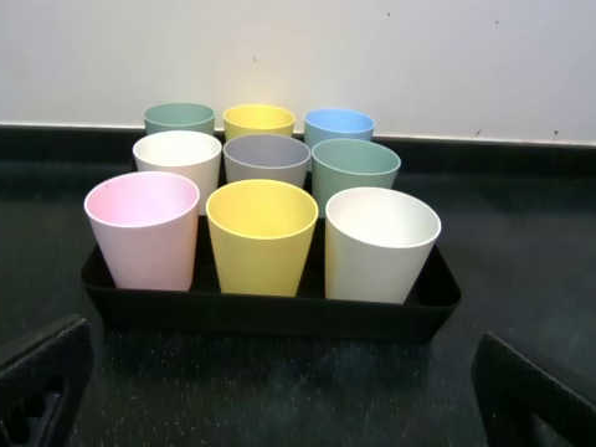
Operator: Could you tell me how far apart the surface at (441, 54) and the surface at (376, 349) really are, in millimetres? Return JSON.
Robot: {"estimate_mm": 346}
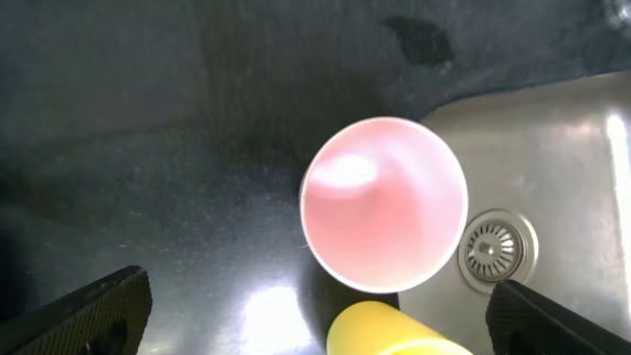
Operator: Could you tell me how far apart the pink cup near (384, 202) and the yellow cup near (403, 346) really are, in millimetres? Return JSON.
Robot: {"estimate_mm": 83}
